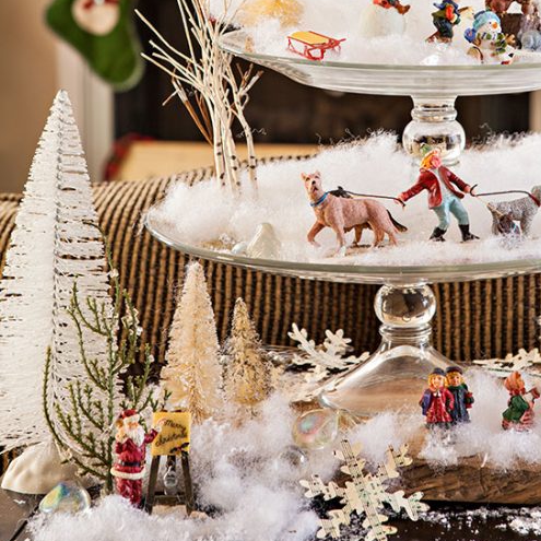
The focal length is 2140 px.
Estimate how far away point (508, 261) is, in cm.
149.9
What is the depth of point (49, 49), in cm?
407.5
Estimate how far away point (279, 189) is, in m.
1.649
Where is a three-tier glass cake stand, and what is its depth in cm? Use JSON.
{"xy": [425, 126], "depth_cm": 161.7}
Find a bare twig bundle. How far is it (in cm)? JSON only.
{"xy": [208, 65], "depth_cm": 161.3}
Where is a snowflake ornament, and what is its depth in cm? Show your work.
Location: (365, 495)
Endpoints: (306, 495), (421, 493)
Apparent span = sqrt((421 - 306)^2 + (495 - 493)^2) = 115 px
Real span ≈ 8.0 cm
Distance = focal length * real span / apparent span = 2140 * 8.0 / 115 = 148.9 cm
